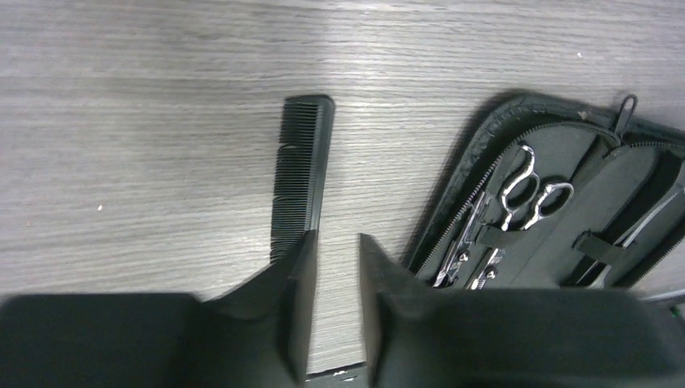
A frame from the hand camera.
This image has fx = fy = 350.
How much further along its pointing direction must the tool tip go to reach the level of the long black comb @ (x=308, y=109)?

For the fingertips to be even with the long black comb @ (x=308, y=109), the arm must advance 0.035 m.

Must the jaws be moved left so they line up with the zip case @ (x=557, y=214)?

Nope.

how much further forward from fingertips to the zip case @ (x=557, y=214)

Along the tool axis, the zip case @ (x=557, y=214) sits beyond the tool tip by 0.055 m.

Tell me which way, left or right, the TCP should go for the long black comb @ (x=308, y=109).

Measured against the claw, the long black comb @ (x=308, y=109) lies left.

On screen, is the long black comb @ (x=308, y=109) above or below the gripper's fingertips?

The long black comb @ (x=308, y=109) appears above the gripper's fingertips in the 2D image.

